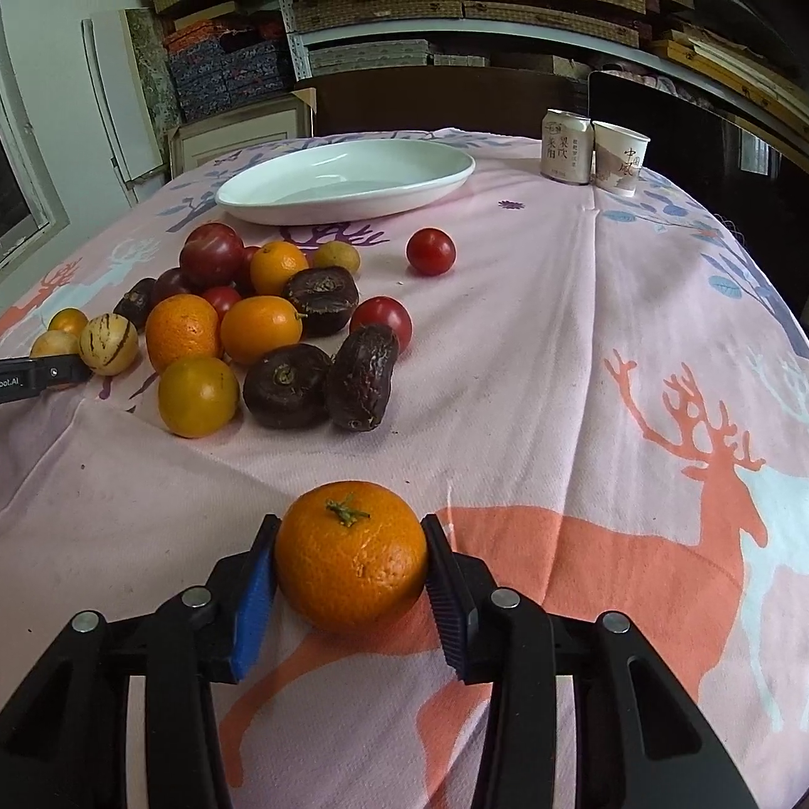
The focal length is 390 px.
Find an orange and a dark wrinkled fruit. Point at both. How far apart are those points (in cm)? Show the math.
Orange: at (351, 544), depth ≈ 9.1 cm
Dark wrinkled fruit: at (358, 389), depth ≈ 13.3 cm
Offset across the image ≈ 4.2 cm
Depth offset = 13.3 - 9.1 = 4.2 cm
Distance = √(offset across the image² + depth offset²) = √(4.2² + 4.2²) = 5.9 cm
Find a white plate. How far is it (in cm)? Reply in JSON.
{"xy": [362, 179], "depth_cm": 35.3}
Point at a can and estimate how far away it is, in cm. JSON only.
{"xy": [567, 134], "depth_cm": 28.6}
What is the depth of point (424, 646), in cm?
10.1
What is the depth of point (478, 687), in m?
0.09
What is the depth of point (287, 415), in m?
0.16
